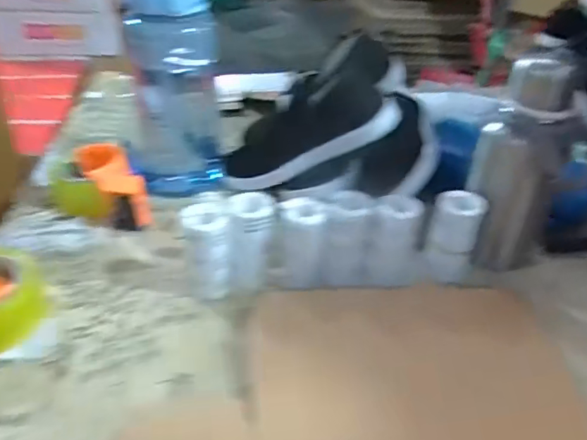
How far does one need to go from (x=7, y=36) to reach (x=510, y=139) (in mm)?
1405

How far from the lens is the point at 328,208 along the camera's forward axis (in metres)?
0.530

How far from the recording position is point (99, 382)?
0.468 m

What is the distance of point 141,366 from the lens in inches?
19.11

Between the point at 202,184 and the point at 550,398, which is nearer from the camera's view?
the point at 550,398

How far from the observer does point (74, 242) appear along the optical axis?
645mm

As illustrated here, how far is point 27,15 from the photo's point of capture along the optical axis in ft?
4.627

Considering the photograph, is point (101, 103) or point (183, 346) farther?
point (101, 103)

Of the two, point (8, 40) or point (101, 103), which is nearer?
point (101, 103)

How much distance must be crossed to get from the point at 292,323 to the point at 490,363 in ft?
0.658

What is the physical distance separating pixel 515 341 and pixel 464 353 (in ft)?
0.166

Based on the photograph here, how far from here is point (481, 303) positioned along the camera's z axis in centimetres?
53.2

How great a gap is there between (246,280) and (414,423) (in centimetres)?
22.3

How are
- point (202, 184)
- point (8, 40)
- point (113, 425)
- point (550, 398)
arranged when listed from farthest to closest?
point (8, 40) > point (202, 184) > point (550, 398) > point (113, 425)

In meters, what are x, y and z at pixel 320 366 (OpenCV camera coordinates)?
(0.027, 0.146, 0.519)

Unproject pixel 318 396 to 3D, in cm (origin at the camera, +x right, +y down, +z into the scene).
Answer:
(2.4, 17.1, 50.5)

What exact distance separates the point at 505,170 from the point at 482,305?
0.151 meters

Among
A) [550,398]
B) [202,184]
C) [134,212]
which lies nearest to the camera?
[550,398]

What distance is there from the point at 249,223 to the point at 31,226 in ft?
1.020

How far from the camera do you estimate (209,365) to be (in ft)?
1.604

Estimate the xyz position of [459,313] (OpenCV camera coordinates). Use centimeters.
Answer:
(17.1, 9.7, 53.6)

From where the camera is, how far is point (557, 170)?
1.704 feet

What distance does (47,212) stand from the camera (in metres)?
0.688
